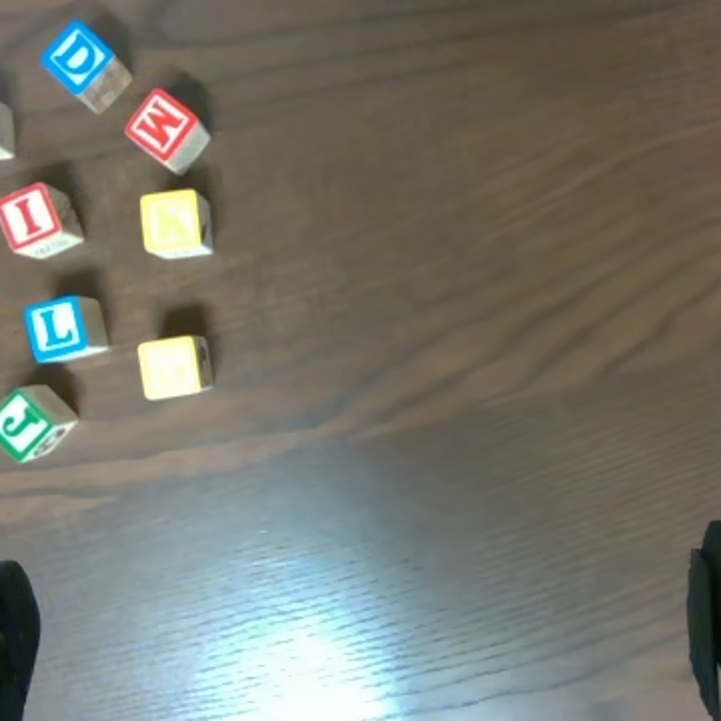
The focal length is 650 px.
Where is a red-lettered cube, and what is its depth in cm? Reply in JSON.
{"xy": [37, 211], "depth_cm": 34.8}
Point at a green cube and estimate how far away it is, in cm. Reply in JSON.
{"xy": [33, 421], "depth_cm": 34.9}
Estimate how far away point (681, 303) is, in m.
0.36
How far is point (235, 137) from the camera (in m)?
0.37
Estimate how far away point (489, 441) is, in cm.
36.9
